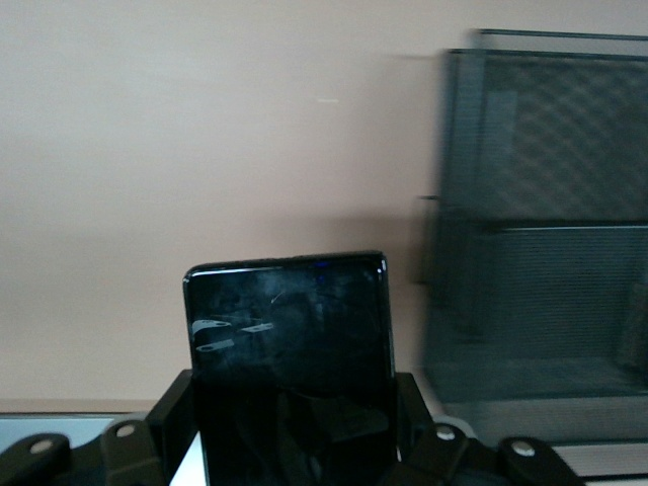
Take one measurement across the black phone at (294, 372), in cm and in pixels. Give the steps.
Actual span ≈ 7.1 cm
Edges: (194, 380), (392, 365)
Span in the image = √((392 − 194)² + (380 − 365)²) = 199 px
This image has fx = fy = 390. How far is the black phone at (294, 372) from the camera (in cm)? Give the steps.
Distance = focal length × actual span / span in the image = 390 × 7.1 / 199 = 13.9 cm
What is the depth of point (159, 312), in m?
0.40
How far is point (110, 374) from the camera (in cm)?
41.1
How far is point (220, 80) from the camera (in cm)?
35.0
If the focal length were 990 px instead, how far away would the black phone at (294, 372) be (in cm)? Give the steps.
Distance = focal length × actual span / span in the image = 990 × 7.1 / 199 = 35.3 cm
